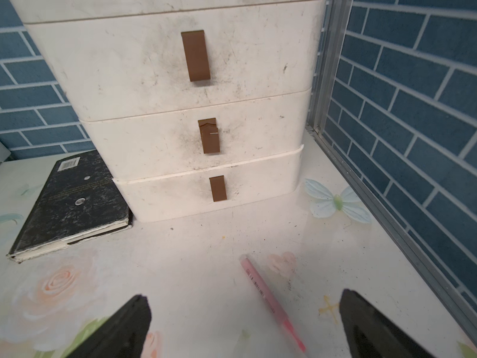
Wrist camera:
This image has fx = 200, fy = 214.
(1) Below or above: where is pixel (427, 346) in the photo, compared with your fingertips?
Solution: In the photo, pixel (427, 346) is below the fingertips.
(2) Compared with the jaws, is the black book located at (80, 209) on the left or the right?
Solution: That's left.
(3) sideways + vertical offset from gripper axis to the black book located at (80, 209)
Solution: Shift 25.3 cm to the left and 8.5 cm down.
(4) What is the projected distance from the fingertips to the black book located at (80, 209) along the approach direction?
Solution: Something like 20.2 cm.
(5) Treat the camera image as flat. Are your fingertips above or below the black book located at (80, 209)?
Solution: In the camera image, the fingertips are below the black book located at (80, 209).
